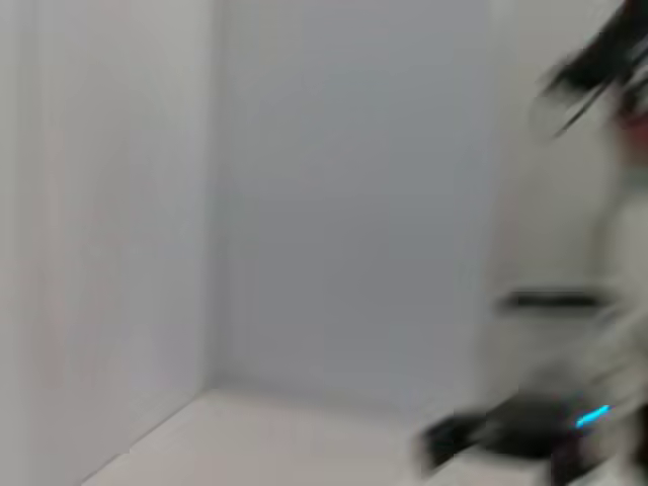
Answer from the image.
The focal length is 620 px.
Estimate depth: point <360, 348>. In millimetres, please. Tell me briefly.
912 millimeters from the camera.
Please report the distance between the lens and point <150, 386>. In millimetres, please. Tell me briefly.
Depth: 775 millimeters.
what depth is point <172, 278> at
In millimetres, please. Tell me briefly.
The camera is 820 millimeters from point <172, 278>.
So how far away from us is point <147, 357> in this picture? In millimetres, please. Tell me briefly.
Its depth is about 768 millimeters.
Please compute the straight-line distance between point <172, 278> and point <384, 279>. In millimetres, please. Tell me briefly.
They're about 298 millimeters apart.
What depth does the camera see point <190, 277> at? In millimetres, please. Tell me briefly.
It's roughly 868 millimeters from the lens.
